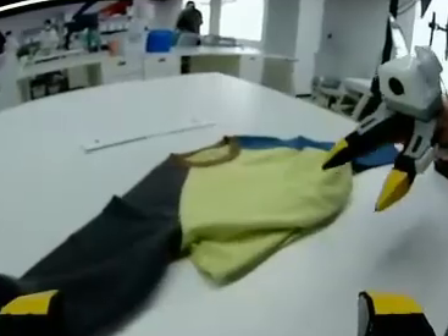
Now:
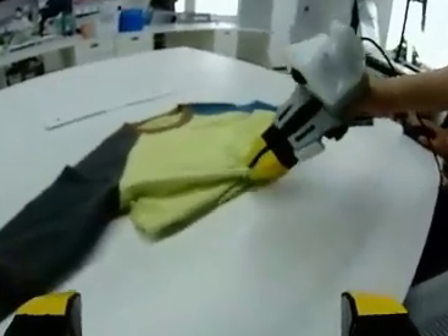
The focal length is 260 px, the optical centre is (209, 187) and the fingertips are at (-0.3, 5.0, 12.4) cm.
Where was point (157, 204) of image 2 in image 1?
[221, 249]
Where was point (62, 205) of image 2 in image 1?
[114, 242]
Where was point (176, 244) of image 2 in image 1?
[240, 291]
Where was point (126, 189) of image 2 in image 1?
[189, 232]
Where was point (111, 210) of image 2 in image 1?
[171, 252]
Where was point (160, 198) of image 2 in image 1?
[224, 242]
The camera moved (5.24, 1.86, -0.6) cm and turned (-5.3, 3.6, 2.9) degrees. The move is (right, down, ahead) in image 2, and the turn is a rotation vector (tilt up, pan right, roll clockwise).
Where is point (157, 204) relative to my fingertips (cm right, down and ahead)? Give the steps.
Match in image 1: (221, 249)
Lens distortion: small
Without the rotation = (221, 249) rotated by (5.3, -3.6, -2.9) degrees = (207, 224)
Disparity in x = 207 − 157 = 50 px
Pixels from centre = 207 − 209 = -2 px
Depth = (focal length × move right − pixels from centre × move ahead) / disparity = (260 × 5.24 − (-2) × (-0.6)) / 50 = (1362.4 − 1.2) / 50 = 1361.2 / 50 = 27.2 cm
Right of the camera ≈ -5.6 cm
Down from the camera ≈ 1.9 cm
From the fingertips = (right, down, depth) − fingertips = (-5.6, 1.9, 27.2) − (-0.3, 5.0, 12.4) = (-5.3, -3.1, 14.8) cm
Would the fingertips close on that exact spot? no
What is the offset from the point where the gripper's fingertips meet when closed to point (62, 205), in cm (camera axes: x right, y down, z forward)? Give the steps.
Match in image 1: (114, 242)
Lens distortion: too large to triangulate
Depth ≈ 26.2 cm
Right of the camera ≈ -16.7 cm
Down from the camera ≈ 2.1 cm
From the fingertips = (right, down, depth) − fingertips = (-16.7, 2.1, 26.2) − (-0.3, 5.0, 12.4) = (-16.4, -2.9, 13.8) cm
Would the fingertips close on that exact spot? no
